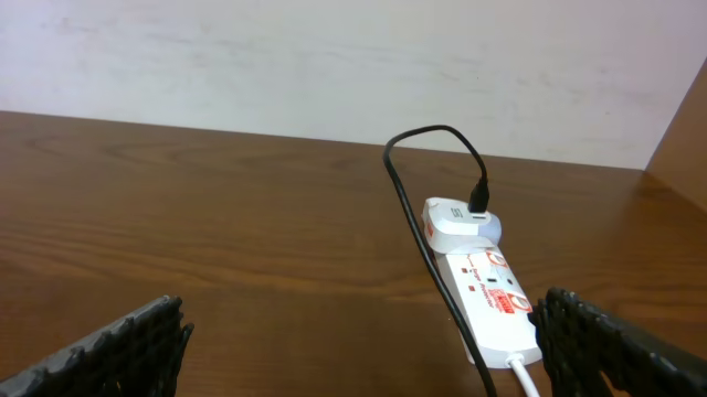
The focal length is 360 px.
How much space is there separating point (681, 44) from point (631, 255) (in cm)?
37.2

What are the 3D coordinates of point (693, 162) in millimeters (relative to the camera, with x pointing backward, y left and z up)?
(-574, -554, 55)

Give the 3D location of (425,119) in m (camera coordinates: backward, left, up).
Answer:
(-0.602, -0.127, 0.130)

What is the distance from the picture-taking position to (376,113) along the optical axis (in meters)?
0.593

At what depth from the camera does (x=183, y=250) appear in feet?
1.142

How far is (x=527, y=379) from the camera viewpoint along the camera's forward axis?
10.13 inches

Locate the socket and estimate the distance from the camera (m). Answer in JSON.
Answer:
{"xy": [493, 288], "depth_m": 0.317}

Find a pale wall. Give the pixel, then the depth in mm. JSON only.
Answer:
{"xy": [330, 66], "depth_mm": 552}

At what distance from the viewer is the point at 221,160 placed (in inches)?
20.27

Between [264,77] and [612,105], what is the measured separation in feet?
1.893

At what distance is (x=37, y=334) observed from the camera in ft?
0.850

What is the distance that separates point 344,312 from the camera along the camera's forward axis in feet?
1.002

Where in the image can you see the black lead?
(410,211)

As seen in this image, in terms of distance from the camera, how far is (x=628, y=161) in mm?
652

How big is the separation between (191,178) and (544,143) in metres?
0.578

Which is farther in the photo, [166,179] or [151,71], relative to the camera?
[151,71]

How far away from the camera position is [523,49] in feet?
1.797

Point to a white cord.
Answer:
[525, 374]

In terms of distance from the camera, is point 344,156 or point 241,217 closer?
point 241,217

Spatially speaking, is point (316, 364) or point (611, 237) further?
point (611, 237)

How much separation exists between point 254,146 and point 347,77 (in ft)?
0.595
